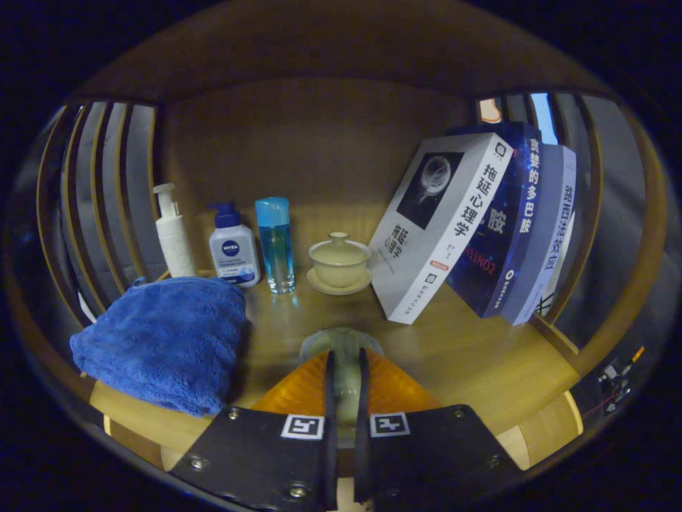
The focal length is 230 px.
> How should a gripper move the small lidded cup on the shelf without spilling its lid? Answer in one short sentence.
Keep it upright and grip it gently so the lid doesn't slide off.
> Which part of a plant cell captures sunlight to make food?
The chloroplast
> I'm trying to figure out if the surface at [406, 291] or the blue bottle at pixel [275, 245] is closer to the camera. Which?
The surface at [406, 291], I think.
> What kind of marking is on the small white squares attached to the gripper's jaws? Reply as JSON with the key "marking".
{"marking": "black-and-white square fiducial-style pattern"}
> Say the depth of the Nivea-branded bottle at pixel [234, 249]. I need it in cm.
It's 27.5 cm away.
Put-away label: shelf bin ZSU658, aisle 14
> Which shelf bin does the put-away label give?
Bin ZSU658
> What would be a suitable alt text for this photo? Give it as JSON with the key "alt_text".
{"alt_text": "Fisheye view of a gripper in front of a wooden shelf holding bottles, a lidded cup, a blue towel and leaning books"}
